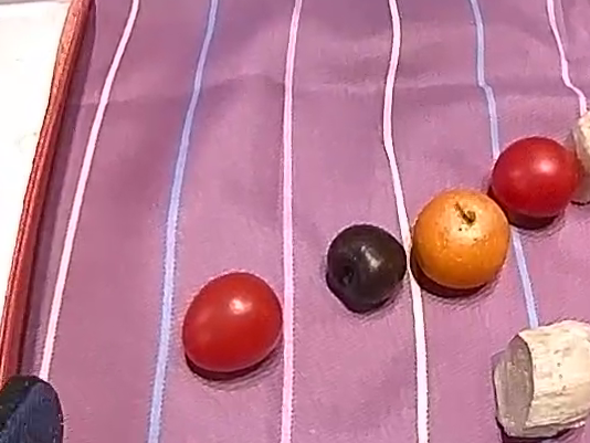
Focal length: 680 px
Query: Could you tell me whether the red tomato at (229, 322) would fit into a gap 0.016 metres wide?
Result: no
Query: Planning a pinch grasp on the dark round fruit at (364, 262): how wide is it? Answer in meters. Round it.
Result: 0.03
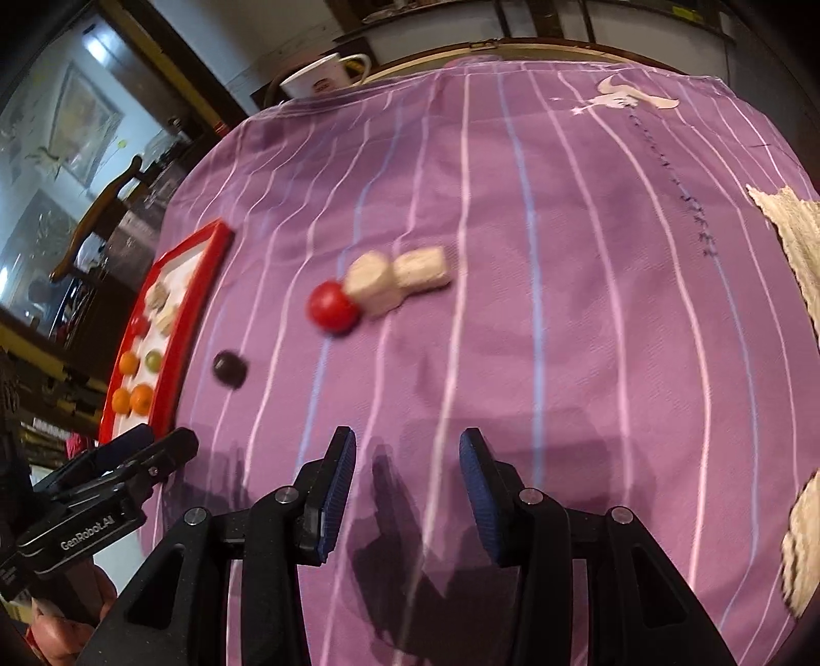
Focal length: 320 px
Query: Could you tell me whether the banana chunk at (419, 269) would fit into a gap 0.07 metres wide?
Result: yes
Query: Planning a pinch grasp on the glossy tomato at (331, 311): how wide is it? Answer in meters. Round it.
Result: 0.03
